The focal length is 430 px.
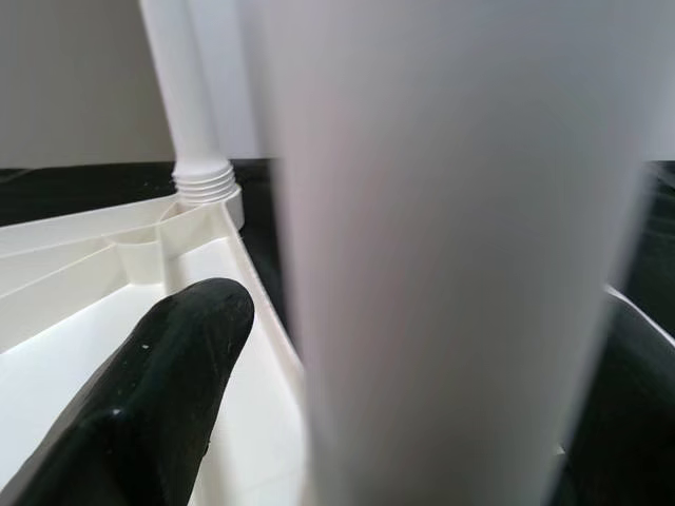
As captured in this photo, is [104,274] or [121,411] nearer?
[121,411]

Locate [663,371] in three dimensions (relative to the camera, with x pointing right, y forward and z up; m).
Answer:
(0.048, 0.062, -0.018)

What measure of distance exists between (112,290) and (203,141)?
195 millimetres

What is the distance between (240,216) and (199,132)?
10.5 cm

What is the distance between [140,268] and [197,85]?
207 mm

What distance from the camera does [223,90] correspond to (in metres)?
0.413

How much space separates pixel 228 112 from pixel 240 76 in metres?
0.036

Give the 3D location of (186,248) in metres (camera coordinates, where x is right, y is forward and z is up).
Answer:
(-0.122, 0.344, 0.000)

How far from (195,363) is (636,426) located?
0.068 metres

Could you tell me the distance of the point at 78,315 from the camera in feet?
0.893

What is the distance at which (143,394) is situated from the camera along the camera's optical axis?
59 mm

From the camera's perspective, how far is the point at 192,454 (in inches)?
2.67

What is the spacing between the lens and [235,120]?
42.1 cm

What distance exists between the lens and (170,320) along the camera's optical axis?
0.240 feet

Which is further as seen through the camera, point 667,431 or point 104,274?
point 104,274

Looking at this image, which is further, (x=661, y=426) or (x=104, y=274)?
(x=104, y=274)

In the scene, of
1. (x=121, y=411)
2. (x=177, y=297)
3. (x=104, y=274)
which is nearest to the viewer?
(x=121, y=411)

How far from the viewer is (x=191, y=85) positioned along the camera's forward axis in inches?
16.34

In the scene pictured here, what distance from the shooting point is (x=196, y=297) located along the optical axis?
0.085m

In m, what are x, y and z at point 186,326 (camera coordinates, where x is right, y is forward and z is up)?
(-0.025, 0.072, -0.013)

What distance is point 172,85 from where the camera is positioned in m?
0.418

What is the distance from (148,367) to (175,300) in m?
0.024

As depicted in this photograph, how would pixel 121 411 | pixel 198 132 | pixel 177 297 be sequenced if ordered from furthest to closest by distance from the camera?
pixel 198 132, pixel 177 297, pixel 121 411
